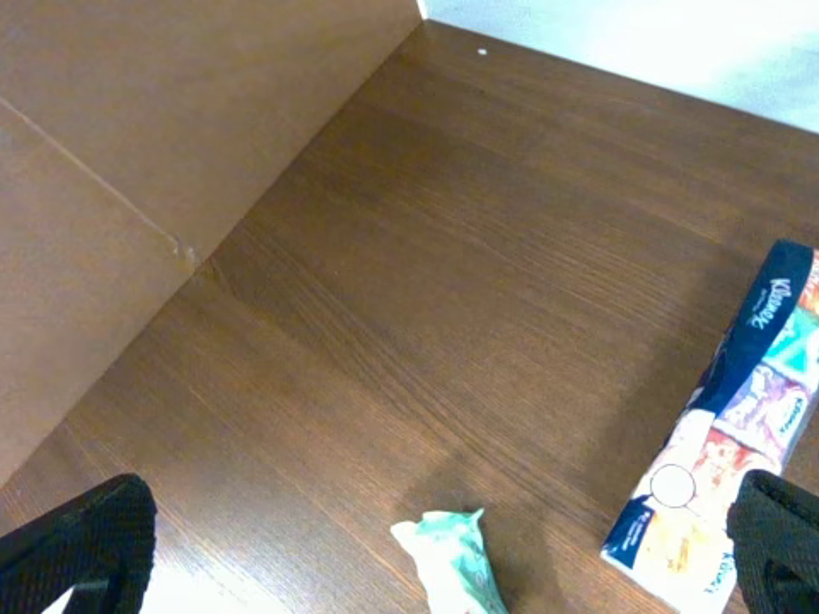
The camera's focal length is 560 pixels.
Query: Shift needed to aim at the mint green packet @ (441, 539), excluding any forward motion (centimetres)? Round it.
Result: 2 centimetres left, 24 centimetres down.
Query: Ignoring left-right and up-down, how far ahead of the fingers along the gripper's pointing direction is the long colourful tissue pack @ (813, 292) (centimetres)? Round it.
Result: ~28 centimetres.
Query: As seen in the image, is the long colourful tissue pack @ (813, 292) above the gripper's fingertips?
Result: Yes.
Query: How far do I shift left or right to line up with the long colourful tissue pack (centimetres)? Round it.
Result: 24 centimetres right.
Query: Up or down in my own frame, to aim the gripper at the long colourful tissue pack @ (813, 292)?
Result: Down.
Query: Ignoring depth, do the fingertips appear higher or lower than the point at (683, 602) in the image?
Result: Higher.
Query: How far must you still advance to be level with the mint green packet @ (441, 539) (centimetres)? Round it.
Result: ~20 centimetres.
